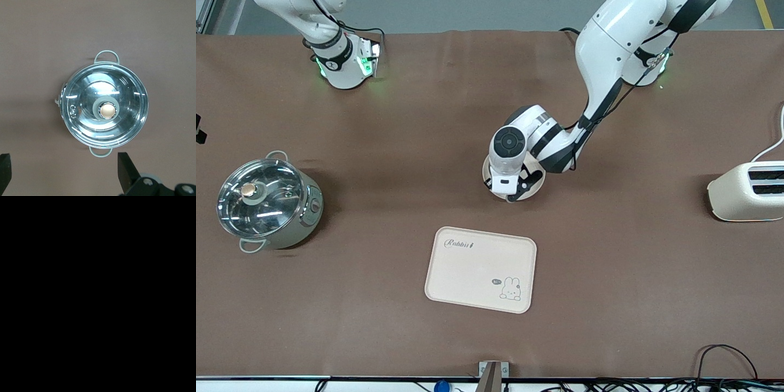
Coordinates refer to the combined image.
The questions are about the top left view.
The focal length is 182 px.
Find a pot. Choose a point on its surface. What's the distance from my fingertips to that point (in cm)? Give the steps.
Where the fingertips would meet: pixel (64, 156), depth ≈ 16.4 cm
Pot: pixel (106, 106), depth ≈ 45.2 cm
Forward = object depth - fingertip depth = 45.2 - 16.4 = 28.8 cm
Right of the fingertips ≈ 8.4 cm
Down from the fingertips ≈ -2.0 cm
Distance = √(forward² + right² + down²) = √(28.8² + 8.4² + (-2.0)²) = 30.1 cm
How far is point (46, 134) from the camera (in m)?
0.647
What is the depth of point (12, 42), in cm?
61.7
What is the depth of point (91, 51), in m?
0.618
